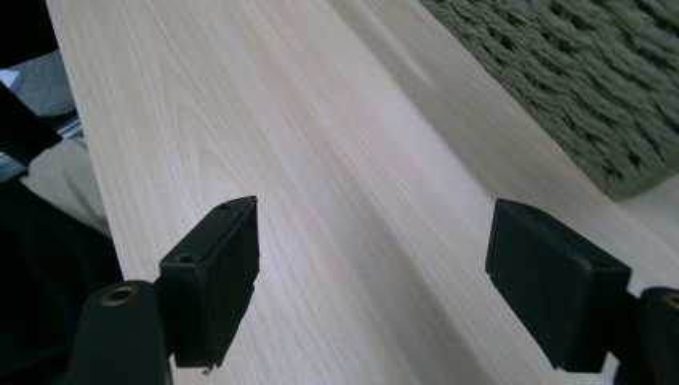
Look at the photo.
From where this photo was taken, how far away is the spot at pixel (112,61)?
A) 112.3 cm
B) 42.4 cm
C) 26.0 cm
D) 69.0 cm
C
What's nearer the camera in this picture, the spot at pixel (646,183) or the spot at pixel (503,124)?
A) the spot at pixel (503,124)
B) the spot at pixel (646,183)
B
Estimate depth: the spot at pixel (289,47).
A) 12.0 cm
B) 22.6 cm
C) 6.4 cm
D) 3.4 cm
B
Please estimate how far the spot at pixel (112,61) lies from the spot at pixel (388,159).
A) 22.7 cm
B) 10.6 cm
A
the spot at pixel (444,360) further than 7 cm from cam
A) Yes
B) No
A
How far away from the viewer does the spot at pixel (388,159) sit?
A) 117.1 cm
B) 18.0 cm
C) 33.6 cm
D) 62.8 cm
B
